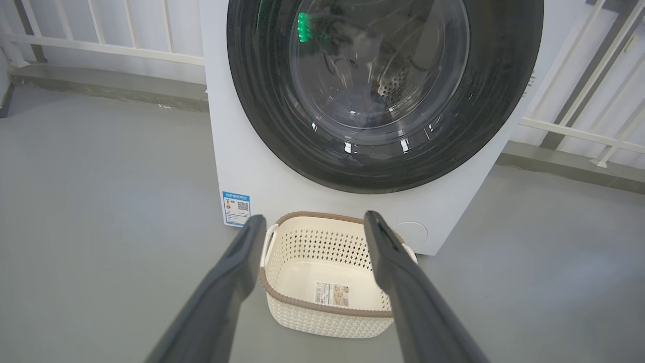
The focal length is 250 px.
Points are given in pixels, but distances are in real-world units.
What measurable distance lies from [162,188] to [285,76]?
56.5 cm

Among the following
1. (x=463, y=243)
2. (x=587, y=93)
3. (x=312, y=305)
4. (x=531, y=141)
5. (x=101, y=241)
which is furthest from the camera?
(x=531, y=141)

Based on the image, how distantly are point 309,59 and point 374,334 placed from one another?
1.621ft

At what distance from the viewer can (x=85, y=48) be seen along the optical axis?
1153mm

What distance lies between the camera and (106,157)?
0.824 meters

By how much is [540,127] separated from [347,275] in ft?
4.422

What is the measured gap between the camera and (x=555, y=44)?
1.176 feet

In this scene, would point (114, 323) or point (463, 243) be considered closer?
point (114, 323)

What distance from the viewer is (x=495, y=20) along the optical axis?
0.333 metres

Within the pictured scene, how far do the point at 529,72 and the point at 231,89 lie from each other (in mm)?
479

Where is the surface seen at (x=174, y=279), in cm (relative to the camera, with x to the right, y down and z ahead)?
(-30.8, 21.9, 51.7)

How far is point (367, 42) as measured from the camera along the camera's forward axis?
0.401 meters

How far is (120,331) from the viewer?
1.386 ft

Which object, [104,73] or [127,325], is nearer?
[127,325]

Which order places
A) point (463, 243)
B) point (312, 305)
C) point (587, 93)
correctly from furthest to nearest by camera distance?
1. point (587, 93)
2. point (463, 243)
3. point (312, 305)

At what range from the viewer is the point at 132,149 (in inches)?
35.08

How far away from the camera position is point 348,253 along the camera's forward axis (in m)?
0.590

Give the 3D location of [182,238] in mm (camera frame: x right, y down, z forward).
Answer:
(-337, 155, 603)

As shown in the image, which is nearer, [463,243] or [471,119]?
[471,119]

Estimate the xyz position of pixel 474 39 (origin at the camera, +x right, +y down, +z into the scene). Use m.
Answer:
(0.230, -0.202, 0.356)

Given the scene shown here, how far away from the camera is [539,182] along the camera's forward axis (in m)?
1.127

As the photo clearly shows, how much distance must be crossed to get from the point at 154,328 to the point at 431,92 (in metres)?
0.648

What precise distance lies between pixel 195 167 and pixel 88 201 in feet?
0.984
